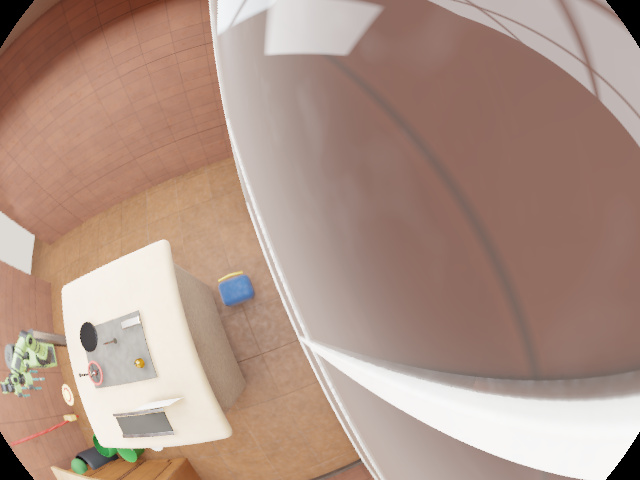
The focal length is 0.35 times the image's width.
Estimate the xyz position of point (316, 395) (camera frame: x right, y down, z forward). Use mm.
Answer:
(-35, 1552, 1874)

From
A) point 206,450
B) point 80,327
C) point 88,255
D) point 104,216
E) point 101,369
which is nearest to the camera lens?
point 101,369

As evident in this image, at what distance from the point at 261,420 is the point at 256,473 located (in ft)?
2.439

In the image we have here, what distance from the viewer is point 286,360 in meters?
1.987

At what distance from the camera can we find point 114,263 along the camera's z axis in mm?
1034

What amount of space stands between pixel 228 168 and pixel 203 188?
44.1cm

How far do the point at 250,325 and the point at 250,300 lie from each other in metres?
0.259

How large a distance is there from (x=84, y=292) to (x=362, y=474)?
2871mm

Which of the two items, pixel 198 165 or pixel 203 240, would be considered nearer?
pixel 203 240

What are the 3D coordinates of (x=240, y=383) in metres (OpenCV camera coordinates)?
(-0.707, 1.277, 1.632)

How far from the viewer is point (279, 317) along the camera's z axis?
7.057ft

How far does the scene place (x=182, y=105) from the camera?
70.90 inches

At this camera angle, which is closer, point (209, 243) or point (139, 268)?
point (139, 268)

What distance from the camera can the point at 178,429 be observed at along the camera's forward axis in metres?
0.738

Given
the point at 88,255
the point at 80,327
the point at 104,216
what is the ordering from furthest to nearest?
1. the point at 104,216
2. the point at 88,255
3. the point at 80,327

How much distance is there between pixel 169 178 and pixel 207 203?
2.704ft

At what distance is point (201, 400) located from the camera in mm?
846

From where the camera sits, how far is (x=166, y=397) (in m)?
0.806

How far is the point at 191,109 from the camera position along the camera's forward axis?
1.907 metres

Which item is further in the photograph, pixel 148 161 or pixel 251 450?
pixel 148 161

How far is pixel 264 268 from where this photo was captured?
7.644 ft

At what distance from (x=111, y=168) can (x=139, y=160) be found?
419 mm

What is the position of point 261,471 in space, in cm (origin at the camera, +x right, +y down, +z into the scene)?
(-61.8, 244.5, 140.7)
